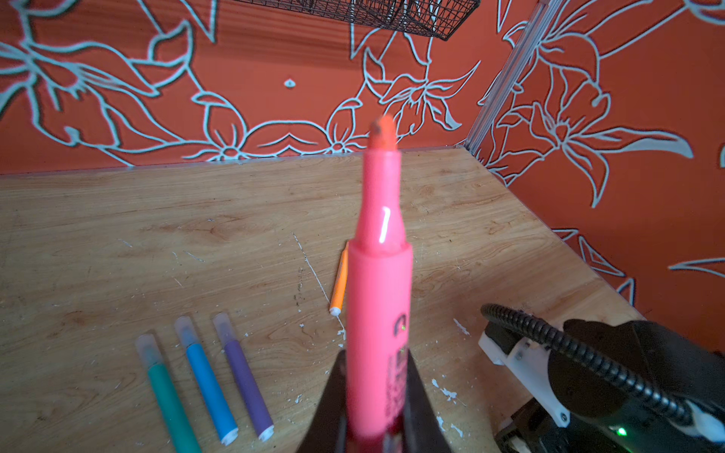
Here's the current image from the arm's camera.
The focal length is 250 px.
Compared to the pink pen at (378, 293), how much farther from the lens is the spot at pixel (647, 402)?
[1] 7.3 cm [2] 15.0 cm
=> [1] 7.3 cm
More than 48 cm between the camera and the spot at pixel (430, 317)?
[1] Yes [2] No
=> [2] No
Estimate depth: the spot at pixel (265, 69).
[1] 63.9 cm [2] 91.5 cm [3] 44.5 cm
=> [3] 44.5 cm
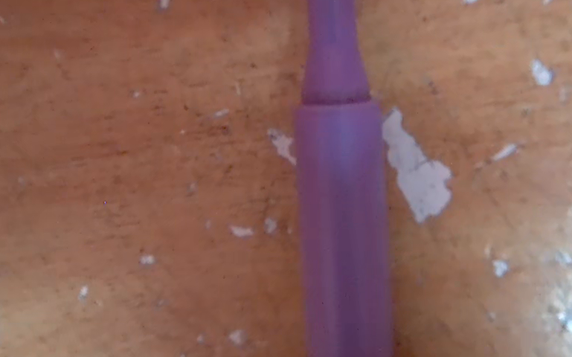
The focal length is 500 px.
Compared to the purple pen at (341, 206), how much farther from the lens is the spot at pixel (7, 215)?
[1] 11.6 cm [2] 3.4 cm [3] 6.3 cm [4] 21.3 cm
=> [2] 3.4 cm
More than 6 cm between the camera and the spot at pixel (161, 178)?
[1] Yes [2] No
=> [1] Yes
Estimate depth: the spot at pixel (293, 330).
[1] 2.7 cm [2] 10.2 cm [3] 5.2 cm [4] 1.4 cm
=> [2] 10.2 cm
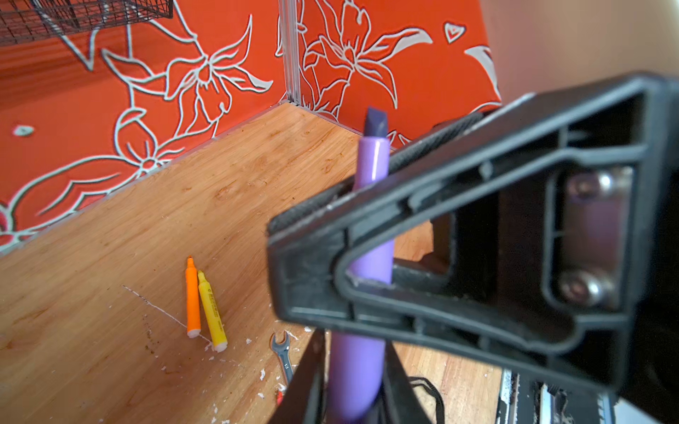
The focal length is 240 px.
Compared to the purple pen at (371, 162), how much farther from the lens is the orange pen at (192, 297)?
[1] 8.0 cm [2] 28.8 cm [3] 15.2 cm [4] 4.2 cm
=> [2] 28.8 cm
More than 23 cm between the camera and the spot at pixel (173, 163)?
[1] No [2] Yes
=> [2] Yes
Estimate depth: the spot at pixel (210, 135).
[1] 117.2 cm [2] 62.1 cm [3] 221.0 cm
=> [2] 62.1 cm
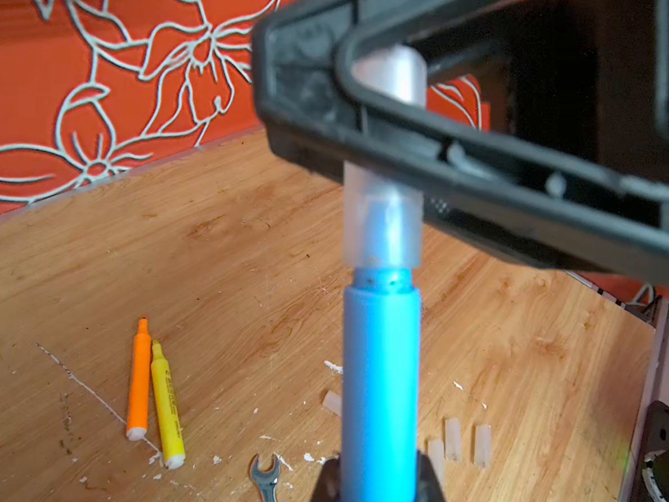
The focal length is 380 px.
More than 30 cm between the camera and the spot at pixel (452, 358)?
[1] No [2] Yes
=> [2] Yes
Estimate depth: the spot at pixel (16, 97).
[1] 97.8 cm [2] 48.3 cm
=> [2] 48.3 cm
